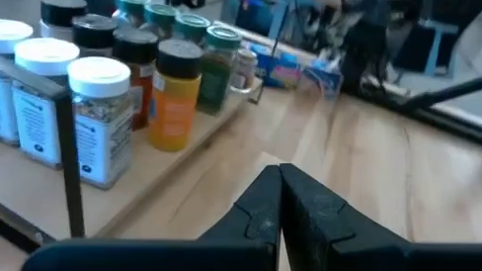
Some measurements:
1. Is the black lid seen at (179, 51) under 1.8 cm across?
nope
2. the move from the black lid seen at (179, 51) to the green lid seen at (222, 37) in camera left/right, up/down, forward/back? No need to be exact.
right by 3 cm, then up by 3 cm, then forward by 7 cm
